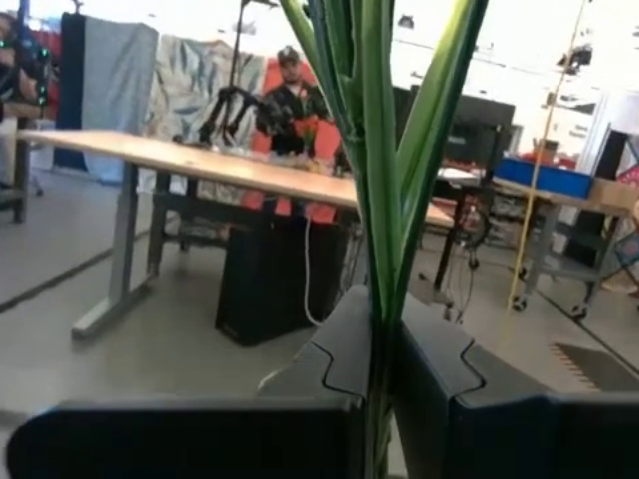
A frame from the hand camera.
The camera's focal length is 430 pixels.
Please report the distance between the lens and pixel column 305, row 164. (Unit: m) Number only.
2.63
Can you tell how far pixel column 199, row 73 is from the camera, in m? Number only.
4.43
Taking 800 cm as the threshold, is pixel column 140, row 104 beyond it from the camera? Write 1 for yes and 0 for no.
0
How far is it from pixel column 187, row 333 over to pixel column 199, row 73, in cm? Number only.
316
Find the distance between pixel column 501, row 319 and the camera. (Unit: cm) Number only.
321
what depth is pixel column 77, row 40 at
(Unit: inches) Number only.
169
